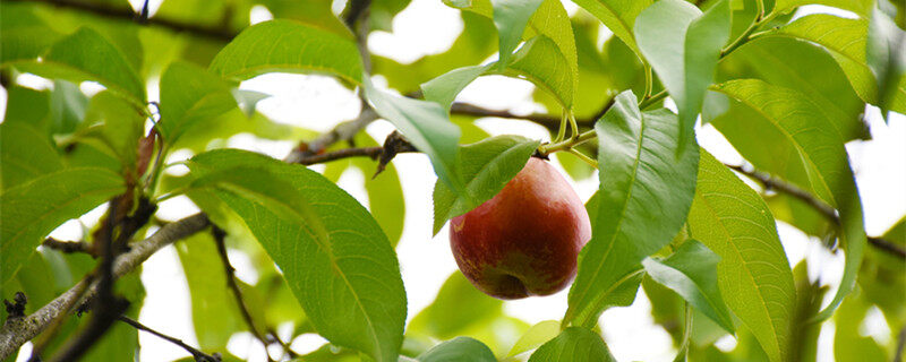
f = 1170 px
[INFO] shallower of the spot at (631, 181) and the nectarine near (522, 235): spot at (631, 181)
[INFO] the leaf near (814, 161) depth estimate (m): 0.46
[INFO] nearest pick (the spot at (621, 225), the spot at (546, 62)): spot at (621, 225)
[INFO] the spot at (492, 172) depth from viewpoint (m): 0.46
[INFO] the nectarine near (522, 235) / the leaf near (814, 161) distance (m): 0.12
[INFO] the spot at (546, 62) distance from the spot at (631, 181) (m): 0.07
